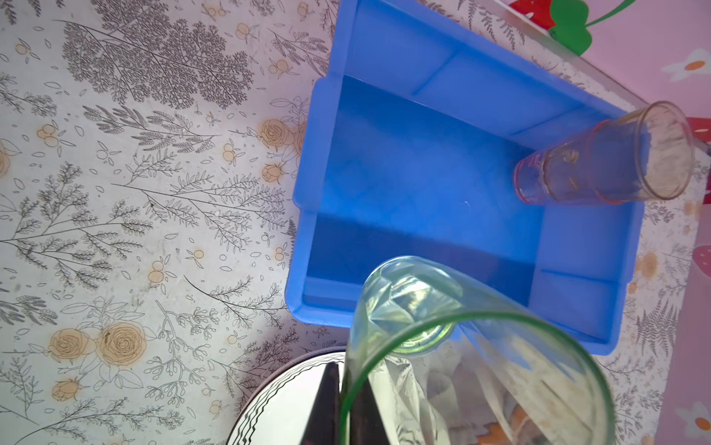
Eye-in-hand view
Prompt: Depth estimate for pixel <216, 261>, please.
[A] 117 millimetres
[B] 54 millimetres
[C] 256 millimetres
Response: [C] 256 millimetres

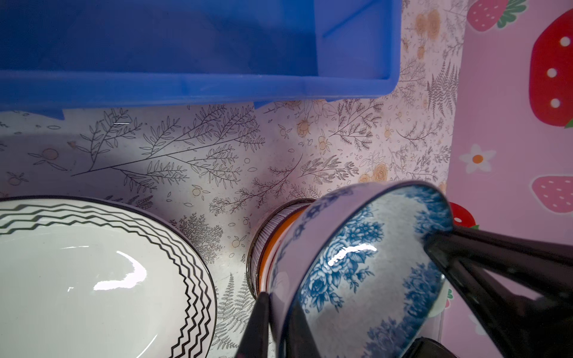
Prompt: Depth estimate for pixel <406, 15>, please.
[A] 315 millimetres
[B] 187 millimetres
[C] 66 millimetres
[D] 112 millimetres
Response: [A] 315 millimetres

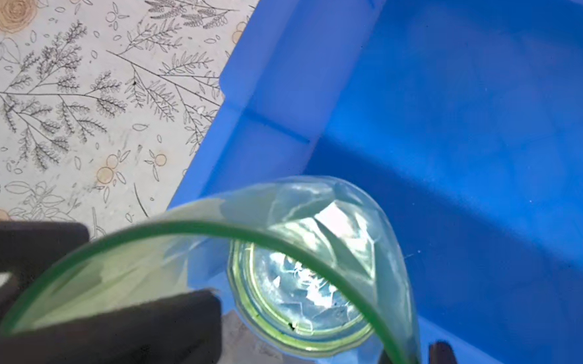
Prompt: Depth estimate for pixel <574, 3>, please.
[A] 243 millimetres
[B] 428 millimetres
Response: [A] 243 millimetres

